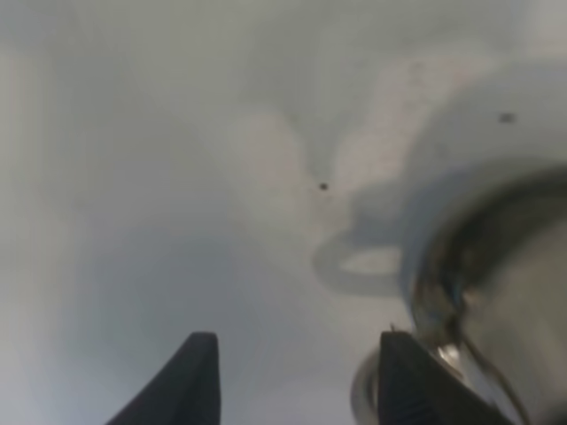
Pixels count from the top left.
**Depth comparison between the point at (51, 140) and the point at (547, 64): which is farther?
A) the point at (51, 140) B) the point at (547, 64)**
A

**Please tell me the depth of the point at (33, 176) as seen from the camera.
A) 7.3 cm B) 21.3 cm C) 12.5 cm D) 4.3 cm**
B

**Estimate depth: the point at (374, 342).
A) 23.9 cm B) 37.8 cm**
A

